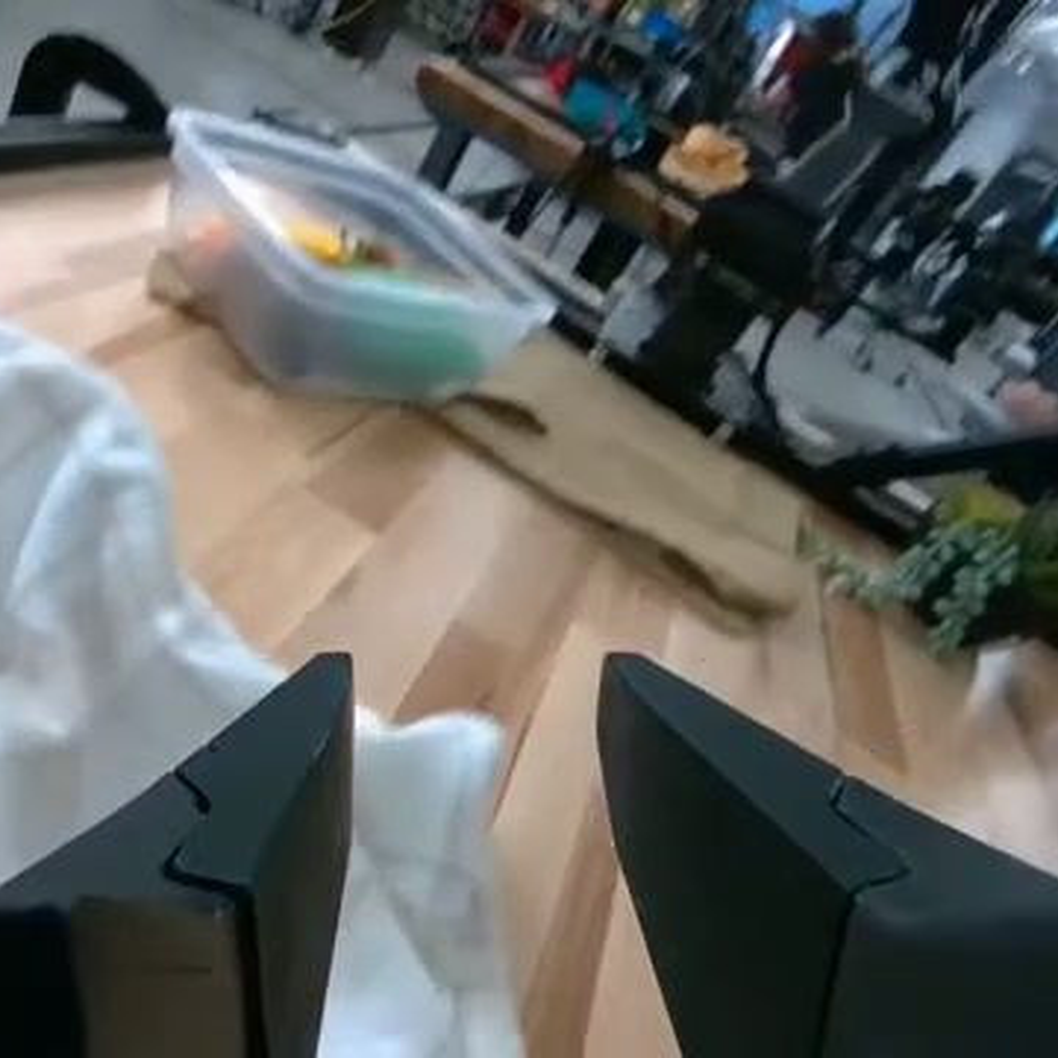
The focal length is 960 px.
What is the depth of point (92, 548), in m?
0.23
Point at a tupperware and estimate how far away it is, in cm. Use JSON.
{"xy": [371, 333], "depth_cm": 42.9}
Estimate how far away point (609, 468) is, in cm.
55.2
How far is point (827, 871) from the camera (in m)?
0.06
